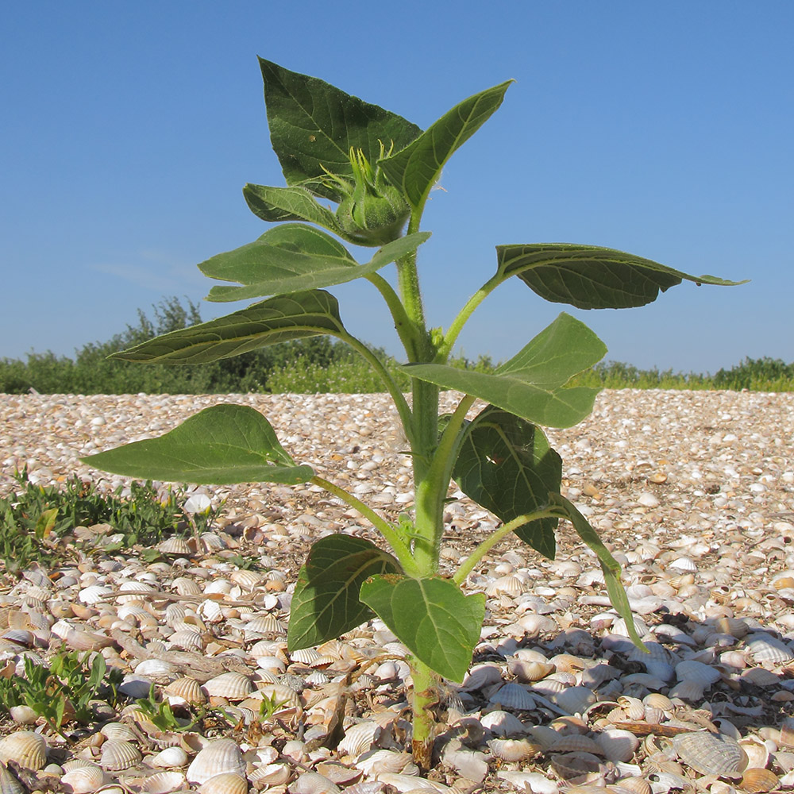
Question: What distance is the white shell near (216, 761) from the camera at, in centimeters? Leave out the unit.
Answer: 46.7

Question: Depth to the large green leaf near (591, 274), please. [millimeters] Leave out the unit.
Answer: 446

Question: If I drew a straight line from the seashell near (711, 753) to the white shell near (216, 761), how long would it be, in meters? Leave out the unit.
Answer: 0.218

